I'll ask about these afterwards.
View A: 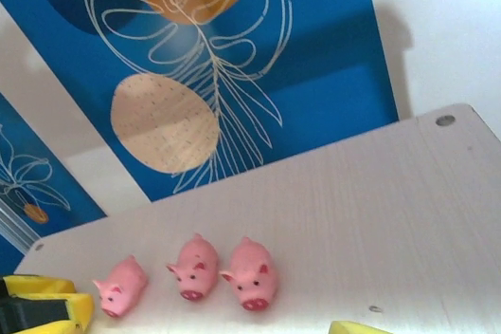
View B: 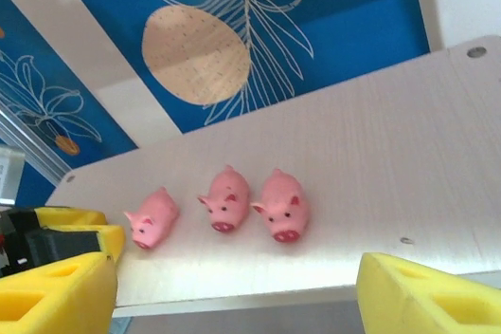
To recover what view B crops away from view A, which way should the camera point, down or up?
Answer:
up
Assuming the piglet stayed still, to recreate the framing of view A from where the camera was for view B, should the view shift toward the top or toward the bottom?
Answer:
toward the top
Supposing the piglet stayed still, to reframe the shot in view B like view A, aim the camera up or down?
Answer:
up
